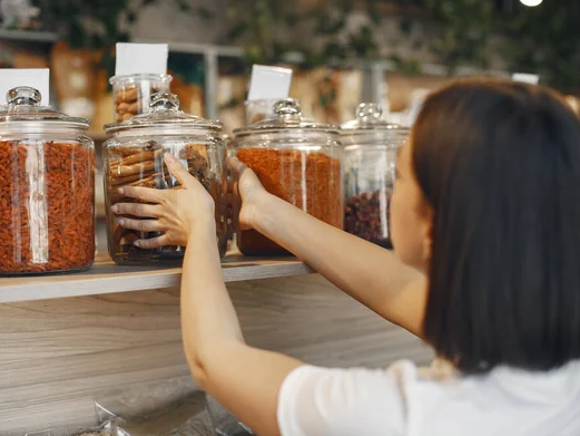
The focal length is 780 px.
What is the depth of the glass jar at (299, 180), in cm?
130.8
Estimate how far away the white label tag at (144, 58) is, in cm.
133.6
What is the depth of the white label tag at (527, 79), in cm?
174.0
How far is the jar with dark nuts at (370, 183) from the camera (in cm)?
147.2
